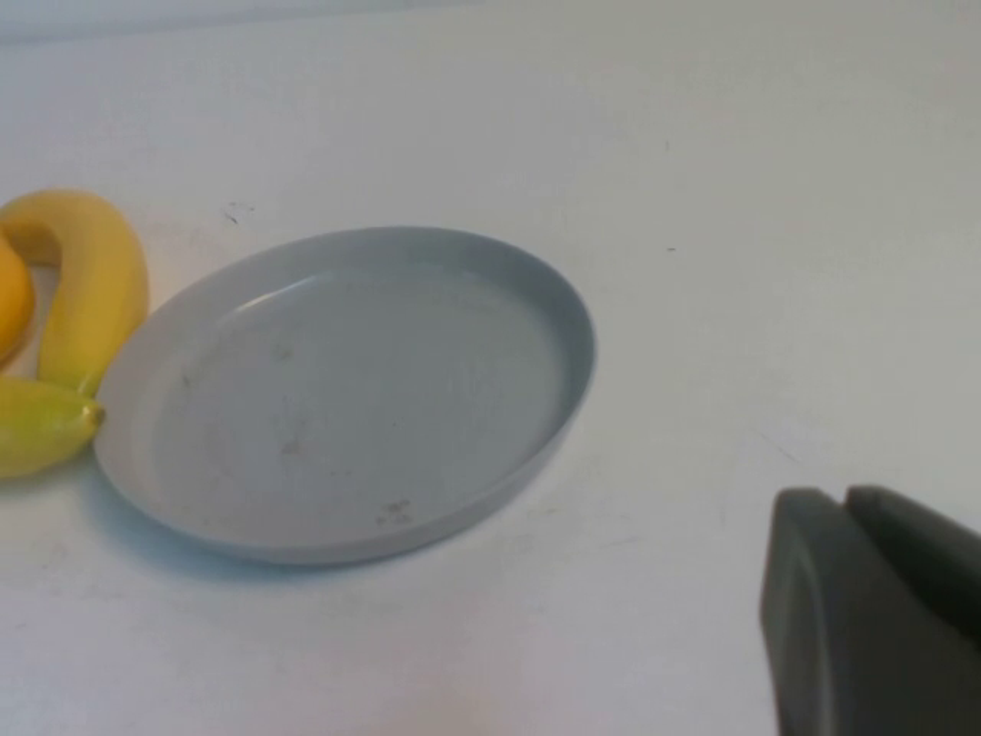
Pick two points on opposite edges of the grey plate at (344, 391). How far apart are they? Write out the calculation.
Real size ≈ 18.7 cm
Opposite edges: (95, 448), (594, 348)
Size in pixels = sqrt((594 - 95)^2 + (448 - 348)^2) = 509 px
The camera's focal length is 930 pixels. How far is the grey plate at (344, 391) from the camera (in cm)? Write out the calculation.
Depth = focal length * real size / size in pixels = 930 * 18.7 / 509 = 34.2 cm
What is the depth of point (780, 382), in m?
0.35
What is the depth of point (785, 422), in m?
0.33
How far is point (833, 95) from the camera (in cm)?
53.1
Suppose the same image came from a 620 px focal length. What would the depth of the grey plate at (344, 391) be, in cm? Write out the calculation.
Depth = focal length * real size / size in pixels = 620 * 18.7 / 509 = 22.8 cm
